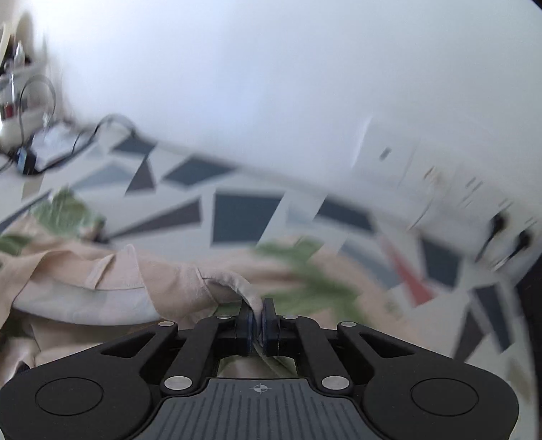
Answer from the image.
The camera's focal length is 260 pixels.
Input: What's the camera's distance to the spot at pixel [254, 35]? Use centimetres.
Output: about 37.6 centimetres
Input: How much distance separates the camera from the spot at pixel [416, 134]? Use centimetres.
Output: about 38.2 centimetres
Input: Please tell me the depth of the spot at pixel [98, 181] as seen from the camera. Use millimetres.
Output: about 397 millimetres
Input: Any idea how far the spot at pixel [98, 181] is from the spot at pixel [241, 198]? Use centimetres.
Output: about 25.9 centimetres
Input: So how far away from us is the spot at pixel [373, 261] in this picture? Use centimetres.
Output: about 36.3 centimetres
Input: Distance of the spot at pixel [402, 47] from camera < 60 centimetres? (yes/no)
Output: yes
